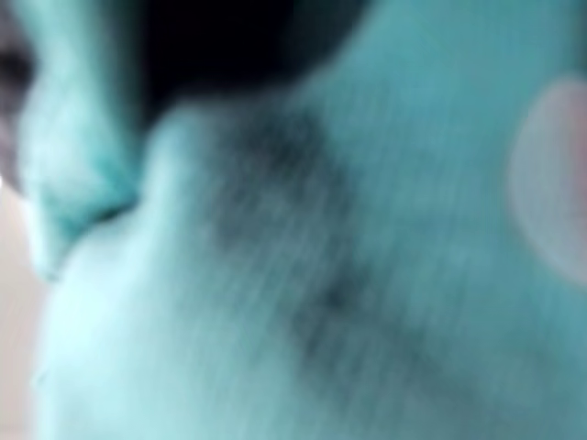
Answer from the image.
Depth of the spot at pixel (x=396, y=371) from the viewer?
Roughly 2.9 centimetres.
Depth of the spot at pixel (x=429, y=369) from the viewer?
Roughly 2.9 centimetres.
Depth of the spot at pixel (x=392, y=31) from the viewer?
Roughly 3.5 centimetres.
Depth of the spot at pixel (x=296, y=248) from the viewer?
Roughly 3.2 centimetres.
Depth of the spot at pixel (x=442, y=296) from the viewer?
Roughly 3.1 centimetres.
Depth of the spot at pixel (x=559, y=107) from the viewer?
Roughly 4.0 centimetres.
